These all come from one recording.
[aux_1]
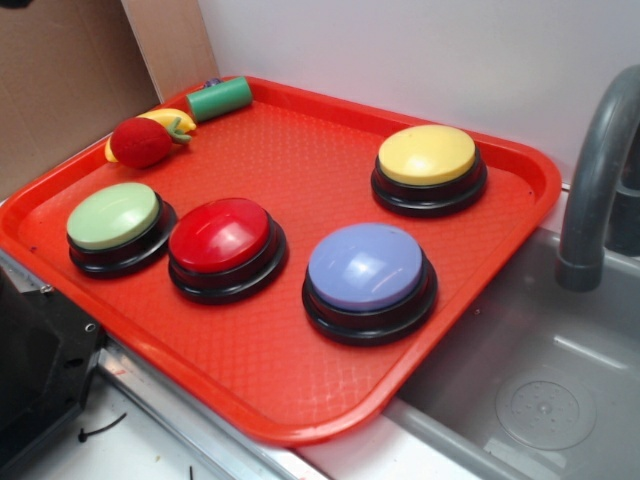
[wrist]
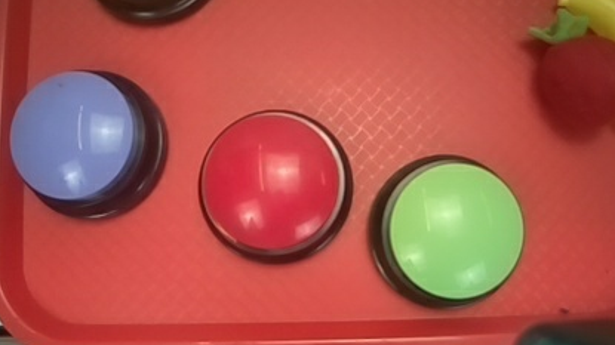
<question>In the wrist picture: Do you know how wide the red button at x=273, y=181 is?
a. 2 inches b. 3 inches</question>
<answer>b</answer>
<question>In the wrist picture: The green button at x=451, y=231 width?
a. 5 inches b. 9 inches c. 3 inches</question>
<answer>c</answer>
